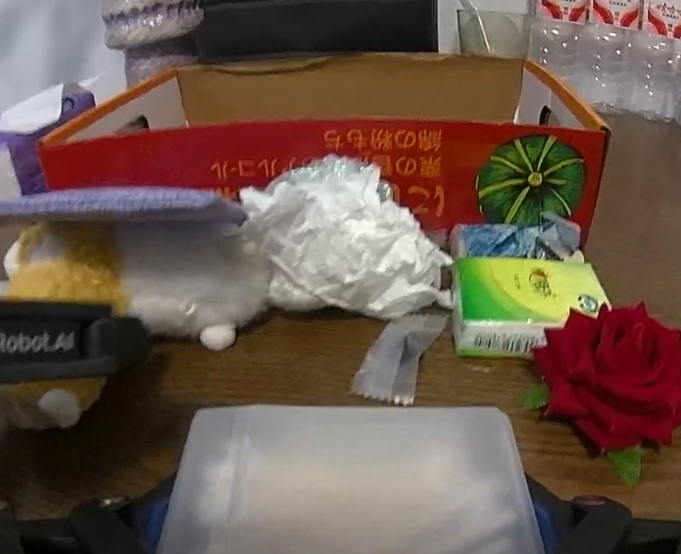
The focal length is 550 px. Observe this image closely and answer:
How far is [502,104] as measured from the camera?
46.6cm

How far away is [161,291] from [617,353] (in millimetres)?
176

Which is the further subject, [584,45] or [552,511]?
[584,45]

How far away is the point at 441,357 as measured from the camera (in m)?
0.22

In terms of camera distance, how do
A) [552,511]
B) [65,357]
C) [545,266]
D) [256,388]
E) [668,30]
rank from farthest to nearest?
[668,30]
[545,266]
[256,388]
[65,357]
[552,511]

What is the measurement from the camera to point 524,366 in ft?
0.69

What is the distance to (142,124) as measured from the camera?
1.413ft

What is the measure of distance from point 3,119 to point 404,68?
36.0 centimetres

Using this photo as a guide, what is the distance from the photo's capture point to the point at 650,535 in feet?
0.24

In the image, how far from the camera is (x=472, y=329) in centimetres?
20.8

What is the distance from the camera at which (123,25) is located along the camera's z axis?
574mm

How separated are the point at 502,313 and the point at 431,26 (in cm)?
41.7

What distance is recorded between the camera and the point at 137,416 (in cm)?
19.7

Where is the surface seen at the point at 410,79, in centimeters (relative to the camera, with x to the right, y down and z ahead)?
(6.2, -18.0, 47.2)

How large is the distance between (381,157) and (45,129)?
11.65 inches

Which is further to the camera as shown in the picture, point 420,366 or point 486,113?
point 486,113

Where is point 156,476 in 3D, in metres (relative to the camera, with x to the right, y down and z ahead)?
(-0.064, 0.067, 0.172)

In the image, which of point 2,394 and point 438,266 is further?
point 438,266

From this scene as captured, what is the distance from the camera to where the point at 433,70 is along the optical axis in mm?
462

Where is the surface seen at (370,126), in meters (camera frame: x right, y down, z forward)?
(0.015, -0.077, 0.271)

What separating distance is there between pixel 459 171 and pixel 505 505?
0.678 feet

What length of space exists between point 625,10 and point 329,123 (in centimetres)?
46.2

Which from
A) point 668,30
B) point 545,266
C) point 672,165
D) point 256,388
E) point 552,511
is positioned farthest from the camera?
point 668,30
